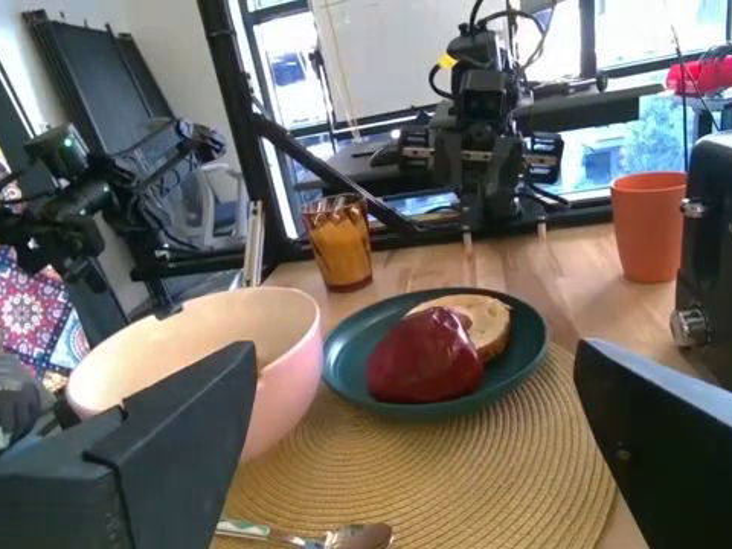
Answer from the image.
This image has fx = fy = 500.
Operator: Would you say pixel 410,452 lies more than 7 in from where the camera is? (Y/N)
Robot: Y
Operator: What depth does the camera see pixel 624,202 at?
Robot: About 19.5 in from the camera.
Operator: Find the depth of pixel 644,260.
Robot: It's about 20.0 in away.
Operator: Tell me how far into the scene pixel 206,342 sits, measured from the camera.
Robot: Somewhere near 17.6 in.
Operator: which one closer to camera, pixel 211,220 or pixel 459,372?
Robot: It's pixel 459,372.
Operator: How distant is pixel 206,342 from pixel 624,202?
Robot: Roughly 16.8 in in a straight line.
